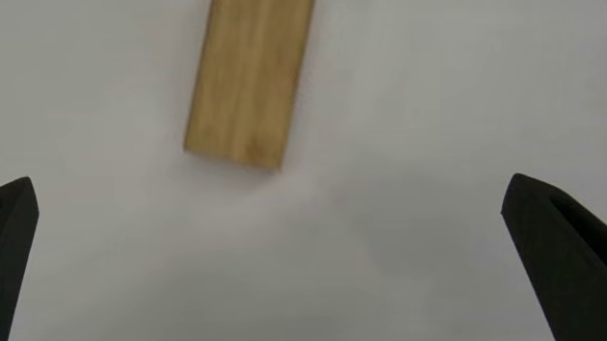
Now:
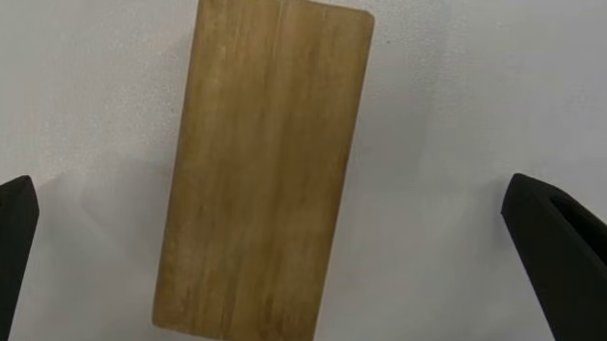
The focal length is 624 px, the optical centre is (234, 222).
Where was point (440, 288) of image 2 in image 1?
[372, 163]
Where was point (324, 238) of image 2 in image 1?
[291, 97]
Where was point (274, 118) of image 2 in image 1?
[262, 24]
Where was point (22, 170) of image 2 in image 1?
[97, 78]
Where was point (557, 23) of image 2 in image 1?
out of view
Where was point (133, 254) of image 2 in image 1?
[168, 137]
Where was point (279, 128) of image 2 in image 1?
[265, 30]
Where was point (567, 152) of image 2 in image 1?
[453, 73]
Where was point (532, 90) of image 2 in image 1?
[429, 32]
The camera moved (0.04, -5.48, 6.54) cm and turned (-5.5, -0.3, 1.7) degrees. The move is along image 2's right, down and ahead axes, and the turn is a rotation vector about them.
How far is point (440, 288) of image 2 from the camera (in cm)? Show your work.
Same point in image 1: (372, 163)
Lens distortion: small
Without the rotation = (372, 163) rotated by (5.5, 0.3, -1.7) degrees = (375, 98)
Shift in y = 98 - 288 = -190 px
Pixels from centre = 98 - 222 = -124 px
Depth = (focal length * move down - pixels from centre * move ahead) / shift = (624 * (-5.48) - (-124) * 6.54) / (-190) = (-3419.52 - (-810.96)) / (-190) = -2608.56 / (-190) = 13.7 cm
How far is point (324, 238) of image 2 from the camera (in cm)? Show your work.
Same point in image 1: (291, 97)
Lens distortion: small
Without the rotation = (291, 97) rotated by (5.5, 0.3, -1.7) degrees = (291, 31)
Shift in y = 31 - 238 = -207 px
Pixels from centre = 31 - 222 = -191 px
Depth = (focal length * move down - pixels from centre * move ahead) / shift = (624 * (-5.48) - (-191) * 6.54) / (-207) = (-3419.52 - (-1249.14)) / (-207) = -2170.38 / (-207) = 10.5 cm
